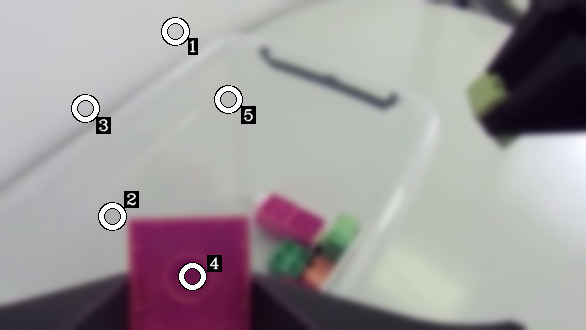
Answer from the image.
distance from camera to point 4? 0.098 m
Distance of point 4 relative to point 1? 0.540 m
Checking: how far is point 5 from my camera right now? 0.339 m
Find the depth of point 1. 0.558 m
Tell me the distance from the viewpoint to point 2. 0.258 m
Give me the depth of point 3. 0.479 m
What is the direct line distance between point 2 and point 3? 0.296 m
